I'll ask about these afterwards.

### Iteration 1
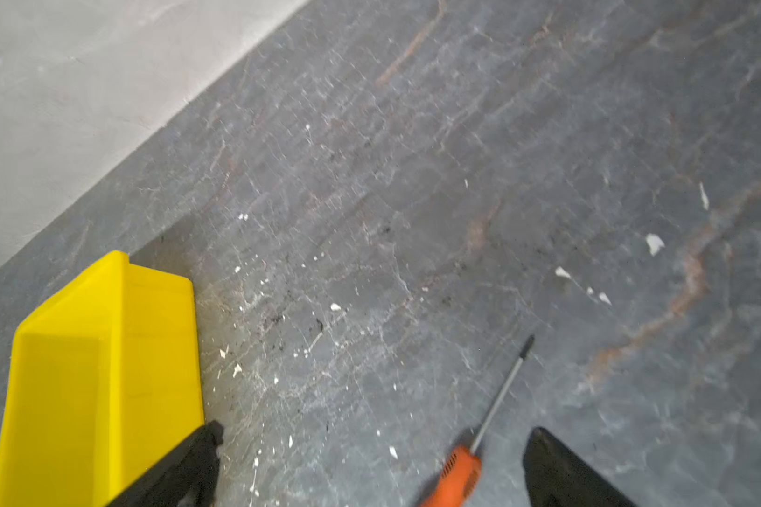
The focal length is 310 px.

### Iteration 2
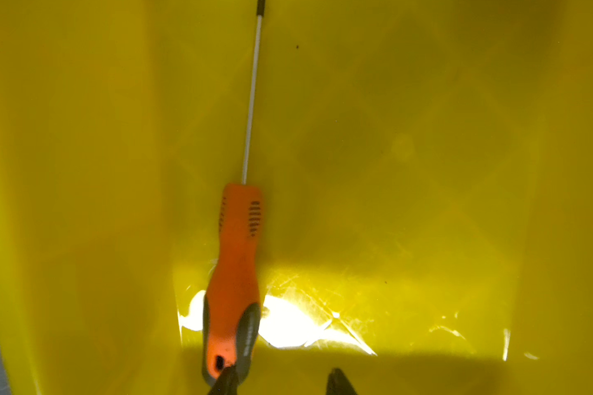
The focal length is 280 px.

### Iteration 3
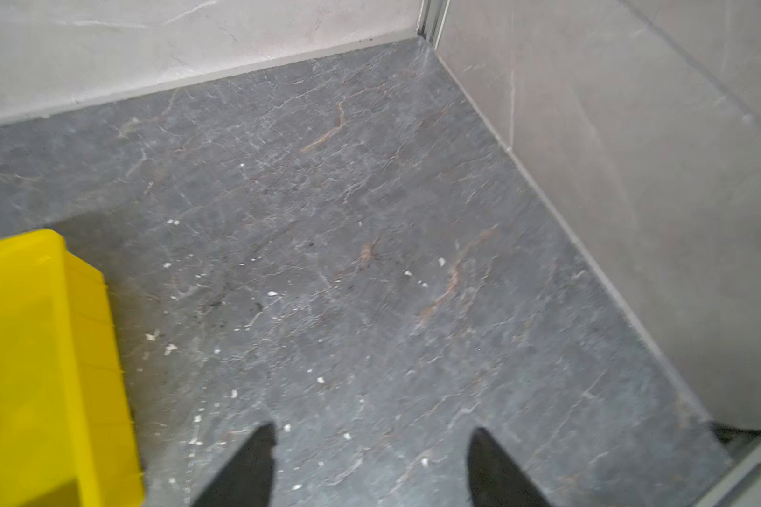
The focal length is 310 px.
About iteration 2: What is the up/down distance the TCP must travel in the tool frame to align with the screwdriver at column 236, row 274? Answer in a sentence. That's 0.011 m up, gripper frame.
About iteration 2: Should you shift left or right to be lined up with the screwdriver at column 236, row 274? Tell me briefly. Left, judging by the image.
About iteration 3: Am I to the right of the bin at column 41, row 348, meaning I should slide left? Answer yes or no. Yes
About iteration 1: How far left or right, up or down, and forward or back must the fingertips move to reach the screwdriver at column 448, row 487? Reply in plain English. Approximately 0.043 m to the right, 0.096 m down and 0.040 m forward.
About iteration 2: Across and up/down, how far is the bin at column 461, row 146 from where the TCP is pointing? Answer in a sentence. Move 0.074 m to the right and 0.062 m up.
